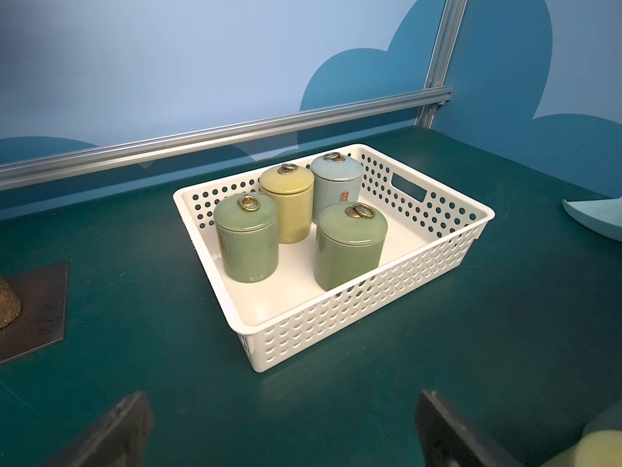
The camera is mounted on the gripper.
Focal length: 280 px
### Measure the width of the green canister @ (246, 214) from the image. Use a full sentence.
In reality, the green canister @ (246, 214) is 69 mm wide.

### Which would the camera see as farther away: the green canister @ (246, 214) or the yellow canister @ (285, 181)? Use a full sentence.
Comparing the green canister @ (246, 214) with the yellow canister @ (285, 181), the object at greater depth is the yellow canister.

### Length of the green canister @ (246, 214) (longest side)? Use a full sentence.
In the real world, the longest dimension of the green canister @ (246, 214) is about 103 mm.

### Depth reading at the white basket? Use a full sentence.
In camera coordinates, the white basket has a depth of 250 mm.

